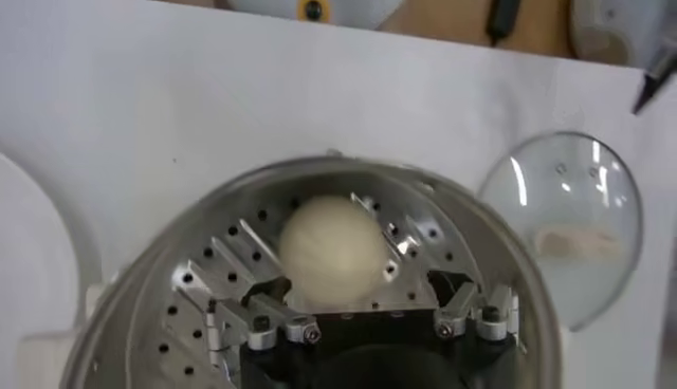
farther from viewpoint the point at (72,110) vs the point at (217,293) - The point at (72,110).
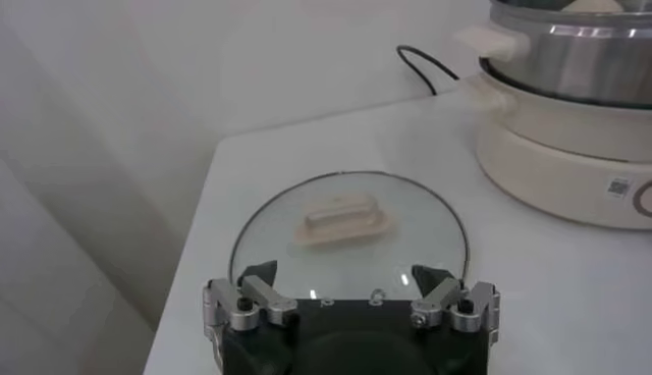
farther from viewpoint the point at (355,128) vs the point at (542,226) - The point at (355,128).
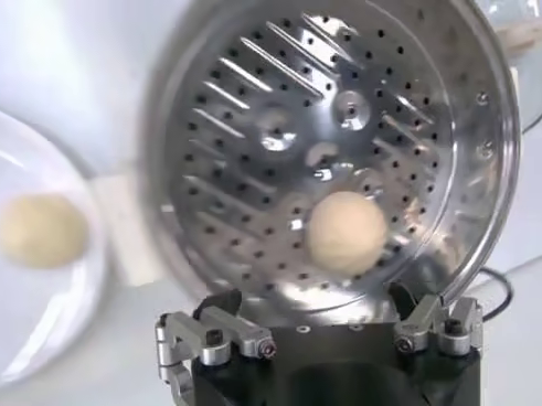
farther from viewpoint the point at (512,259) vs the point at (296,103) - The point at (512,259).
